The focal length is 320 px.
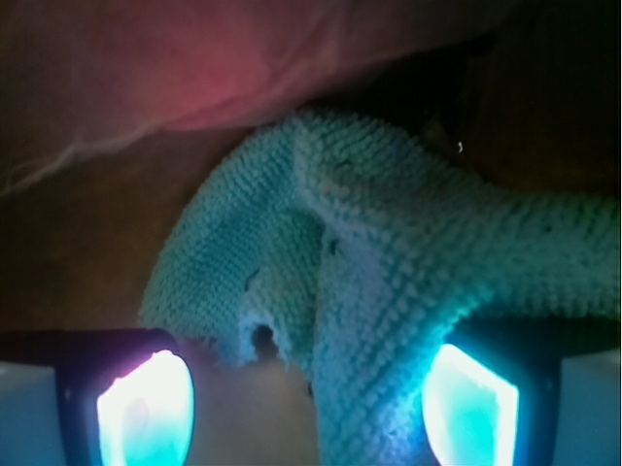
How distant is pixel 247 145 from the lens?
0.227 feet

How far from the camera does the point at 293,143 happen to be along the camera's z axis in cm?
6.6

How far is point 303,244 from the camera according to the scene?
0.246ft

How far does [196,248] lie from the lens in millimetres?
78

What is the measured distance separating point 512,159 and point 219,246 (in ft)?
0.216

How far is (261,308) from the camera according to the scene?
0.230ft

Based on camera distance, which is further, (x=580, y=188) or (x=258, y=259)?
(x=258, y=259)

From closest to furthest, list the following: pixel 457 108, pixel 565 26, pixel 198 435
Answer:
pixel 565 26 → pixel 457 108 → pixel 198 435

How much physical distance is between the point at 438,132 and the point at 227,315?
66 millimetres

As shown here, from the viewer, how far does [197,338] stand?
0.086 meters

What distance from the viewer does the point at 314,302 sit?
0.070 meters

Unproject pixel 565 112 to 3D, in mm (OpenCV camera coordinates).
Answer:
(45, -21, 49)

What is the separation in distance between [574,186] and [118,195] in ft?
0.302

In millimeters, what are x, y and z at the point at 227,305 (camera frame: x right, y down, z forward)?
(-17, 17, 82)

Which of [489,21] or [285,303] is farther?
[285,303]

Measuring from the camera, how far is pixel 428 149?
0.068 m

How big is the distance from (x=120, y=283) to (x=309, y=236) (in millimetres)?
53

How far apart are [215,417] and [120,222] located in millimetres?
58

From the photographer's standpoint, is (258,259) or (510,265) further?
(258,259)

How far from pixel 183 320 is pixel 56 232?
3.7cm

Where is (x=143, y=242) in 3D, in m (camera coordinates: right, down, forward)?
(-0.039, 0.001, 0.081)

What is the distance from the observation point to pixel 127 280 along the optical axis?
8.5cm

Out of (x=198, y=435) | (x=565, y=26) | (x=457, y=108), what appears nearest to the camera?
(x=565, y=26)
